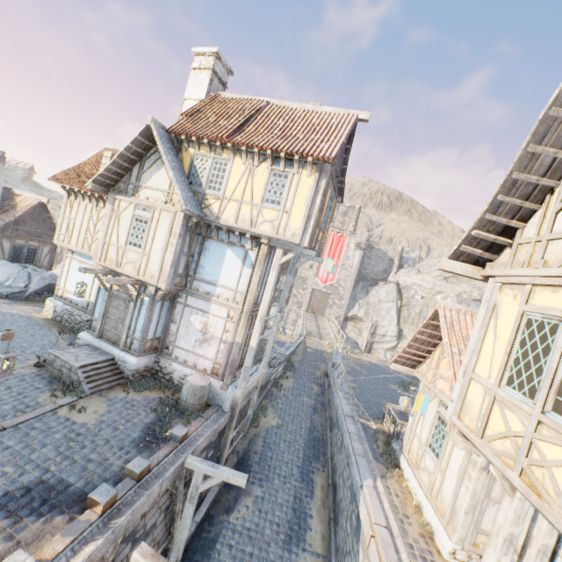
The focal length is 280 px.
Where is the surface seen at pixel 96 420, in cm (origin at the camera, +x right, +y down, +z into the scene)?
(-563, 424, 855)

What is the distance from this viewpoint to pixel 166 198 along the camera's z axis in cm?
1109

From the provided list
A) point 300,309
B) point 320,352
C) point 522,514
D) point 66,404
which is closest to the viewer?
point 522,514

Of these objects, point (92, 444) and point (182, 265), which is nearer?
point (92, 444)

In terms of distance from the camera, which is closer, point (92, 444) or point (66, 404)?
point (92, 444)

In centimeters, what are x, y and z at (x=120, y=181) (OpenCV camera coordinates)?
(-684, -425, 1199)

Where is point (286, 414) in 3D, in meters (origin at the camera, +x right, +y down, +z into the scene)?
(0.33, 7.63, 16.02)

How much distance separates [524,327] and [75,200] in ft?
59.0

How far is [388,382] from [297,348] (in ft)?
24.9

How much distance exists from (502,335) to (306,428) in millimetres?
12850

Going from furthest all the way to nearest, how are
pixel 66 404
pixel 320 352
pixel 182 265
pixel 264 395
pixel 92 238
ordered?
pixel 320 352
pixel 264 395
pixel 92 238
pixel 182 265
pixel 66 404

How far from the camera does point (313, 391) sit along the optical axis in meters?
19.0

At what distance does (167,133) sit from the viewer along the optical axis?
36.6 ft

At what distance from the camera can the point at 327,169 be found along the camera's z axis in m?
9.89

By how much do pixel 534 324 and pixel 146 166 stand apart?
514 inches

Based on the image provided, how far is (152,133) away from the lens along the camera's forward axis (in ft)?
36.0

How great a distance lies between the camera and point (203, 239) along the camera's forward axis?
456 inches

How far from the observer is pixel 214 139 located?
1043 cm

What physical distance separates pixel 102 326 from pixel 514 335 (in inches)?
532

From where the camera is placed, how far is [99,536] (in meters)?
5.45

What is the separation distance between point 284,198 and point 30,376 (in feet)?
35.5

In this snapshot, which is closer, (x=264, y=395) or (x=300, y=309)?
(x=264, y=395)

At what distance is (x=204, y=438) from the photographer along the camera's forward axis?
898 cm
